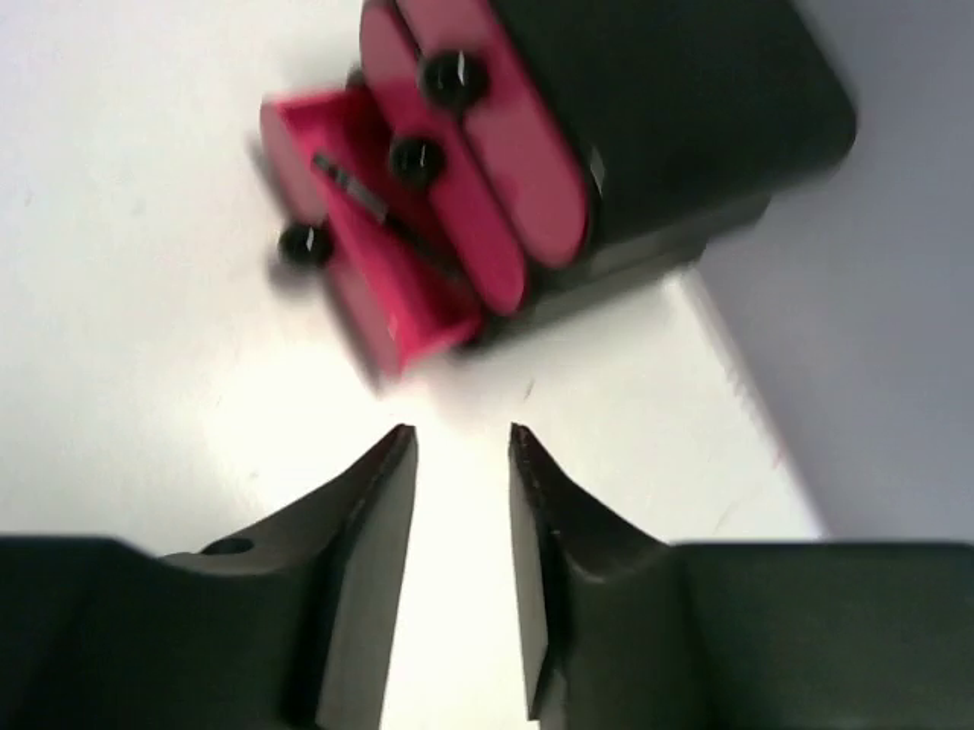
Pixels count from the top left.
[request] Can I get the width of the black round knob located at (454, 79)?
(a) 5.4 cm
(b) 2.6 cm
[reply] b
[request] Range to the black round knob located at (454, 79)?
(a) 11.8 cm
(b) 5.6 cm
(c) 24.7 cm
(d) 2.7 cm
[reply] c
